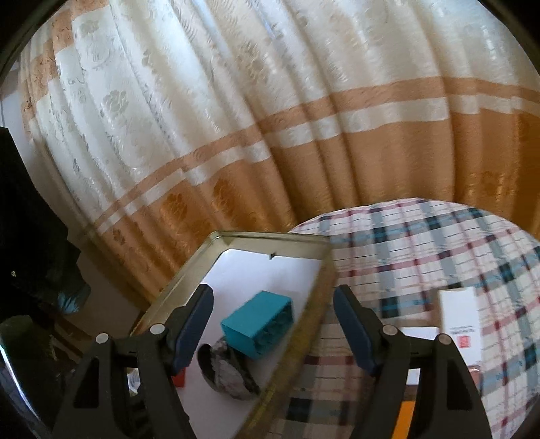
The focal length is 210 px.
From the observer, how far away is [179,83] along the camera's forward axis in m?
0.318

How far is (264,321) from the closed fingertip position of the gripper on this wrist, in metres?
0.056

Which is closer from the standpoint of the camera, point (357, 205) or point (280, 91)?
point (280, 91)

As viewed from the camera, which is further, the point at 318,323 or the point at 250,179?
the point at 250,179

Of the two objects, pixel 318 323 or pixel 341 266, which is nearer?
pixel 318 323

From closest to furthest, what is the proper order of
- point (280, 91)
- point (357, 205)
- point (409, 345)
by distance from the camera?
point (409, 345), point (280, 91), point (357, 205)

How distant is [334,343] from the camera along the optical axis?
0.180 meters

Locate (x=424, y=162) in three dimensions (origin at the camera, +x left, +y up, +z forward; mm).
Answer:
(-245, 113, 253)

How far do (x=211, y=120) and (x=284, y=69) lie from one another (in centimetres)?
20.4

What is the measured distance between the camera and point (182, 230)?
0.541 meters

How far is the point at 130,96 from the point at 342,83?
49.3 centimetres

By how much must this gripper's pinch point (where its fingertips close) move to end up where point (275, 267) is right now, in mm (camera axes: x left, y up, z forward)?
(-3, -11, 146)

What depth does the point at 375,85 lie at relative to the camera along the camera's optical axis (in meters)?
0.221

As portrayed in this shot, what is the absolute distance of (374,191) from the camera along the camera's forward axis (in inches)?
12.61

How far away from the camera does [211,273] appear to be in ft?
1.023

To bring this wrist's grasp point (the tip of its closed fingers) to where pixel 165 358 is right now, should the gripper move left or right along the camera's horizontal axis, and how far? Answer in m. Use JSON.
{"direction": "left", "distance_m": 0.041}

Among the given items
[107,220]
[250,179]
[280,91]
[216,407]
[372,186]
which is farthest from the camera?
[107,220]

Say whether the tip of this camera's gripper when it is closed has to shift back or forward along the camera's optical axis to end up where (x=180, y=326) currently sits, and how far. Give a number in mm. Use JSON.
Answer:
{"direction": "back", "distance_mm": 55}

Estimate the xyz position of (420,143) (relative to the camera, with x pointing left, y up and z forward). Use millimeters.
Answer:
(-230, 139, 240)

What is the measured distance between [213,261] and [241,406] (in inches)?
8.86

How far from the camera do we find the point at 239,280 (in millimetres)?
281

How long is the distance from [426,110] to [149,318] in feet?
1.599

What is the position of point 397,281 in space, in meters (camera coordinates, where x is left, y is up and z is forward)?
(-0.141, -0.055, 0.198)

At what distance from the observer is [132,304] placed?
3.594 feet

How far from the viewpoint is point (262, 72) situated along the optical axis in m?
0.256

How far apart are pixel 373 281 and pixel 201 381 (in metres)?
0.226

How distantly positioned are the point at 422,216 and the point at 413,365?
0.249m
